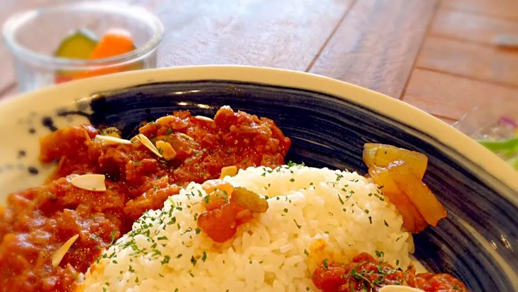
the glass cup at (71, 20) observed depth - 386 millimeters
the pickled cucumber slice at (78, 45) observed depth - 368 millimeters
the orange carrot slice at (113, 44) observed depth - 357 millimeters
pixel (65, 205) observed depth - 282 millimeters
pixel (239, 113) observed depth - 295 millimeters
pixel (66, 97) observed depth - 290 millimeters
